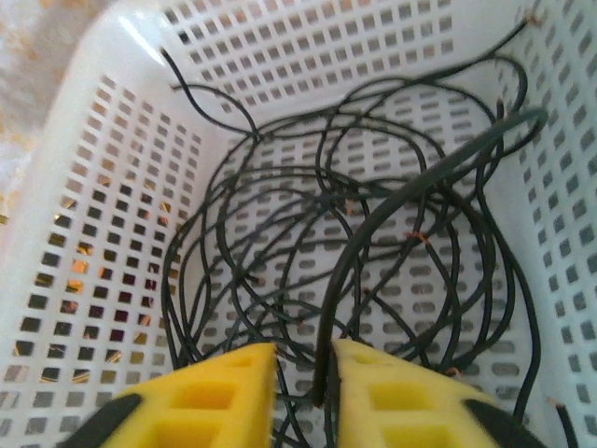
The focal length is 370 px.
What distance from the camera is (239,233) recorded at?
23.8cm

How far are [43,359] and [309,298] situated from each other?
0.430ft

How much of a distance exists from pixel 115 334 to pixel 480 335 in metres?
0.18

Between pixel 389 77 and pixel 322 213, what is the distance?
0.327ft

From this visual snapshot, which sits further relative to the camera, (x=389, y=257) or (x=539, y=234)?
(x=389, y=257)

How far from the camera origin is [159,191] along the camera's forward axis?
0.24m

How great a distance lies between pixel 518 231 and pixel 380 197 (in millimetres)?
69

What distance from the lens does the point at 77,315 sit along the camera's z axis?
18.5 cm

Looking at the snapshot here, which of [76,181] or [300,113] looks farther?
[300,113]

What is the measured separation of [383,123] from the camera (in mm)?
226

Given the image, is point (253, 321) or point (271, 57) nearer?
point (253, 321)

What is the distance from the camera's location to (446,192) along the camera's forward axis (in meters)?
0.19

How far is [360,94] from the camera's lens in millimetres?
243

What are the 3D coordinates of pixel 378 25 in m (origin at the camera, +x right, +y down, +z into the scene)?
(0.050, -0.118, 0.216)

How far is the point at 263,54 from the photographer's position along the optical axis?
0.782ft

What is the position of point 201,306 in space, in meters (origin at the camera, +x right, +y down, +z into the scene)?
(-0.057, 0.050, 0.223)

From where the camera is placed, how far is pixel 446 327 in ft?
0.56
